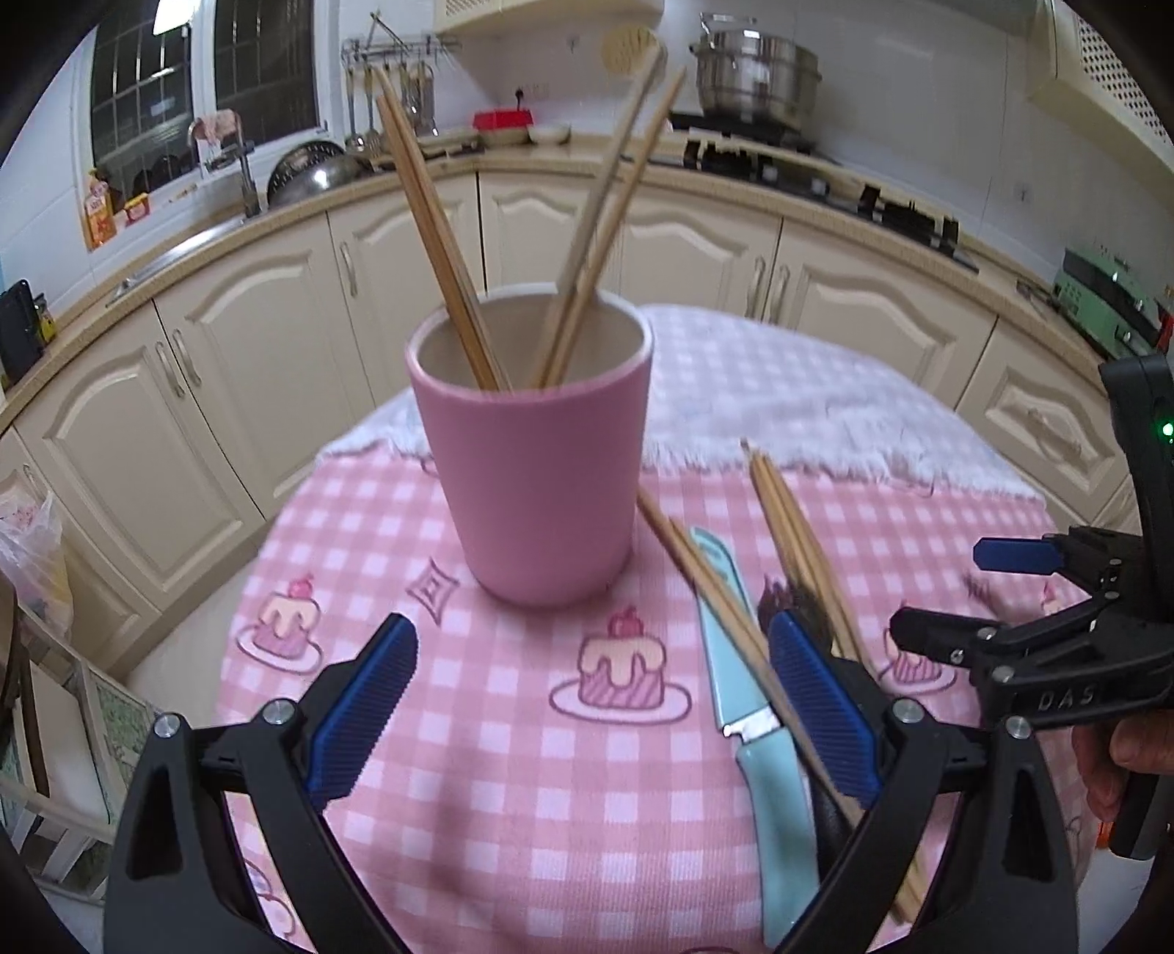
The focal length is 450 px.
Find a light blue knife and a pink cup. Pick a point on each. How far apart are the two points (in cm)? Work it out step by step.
Light blue knife: at (768, 759), depth: about 14.0 cm
Pink cup: at (540, 472), depth: about 13.5 cm
Offset in the image plane: about 13.6 cm
Depth offset = 14.0 - 13.5 = 0.5 cm
Total distance = sqrt(offset in the image plane^2 + depth offset^2) = sqrt(13.6^2 + 0.5^2) = 13.6 cm
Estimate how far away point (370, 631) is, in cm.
17.9
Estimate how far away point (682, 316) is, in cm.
38.8
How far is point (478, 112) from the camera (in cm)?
122.2
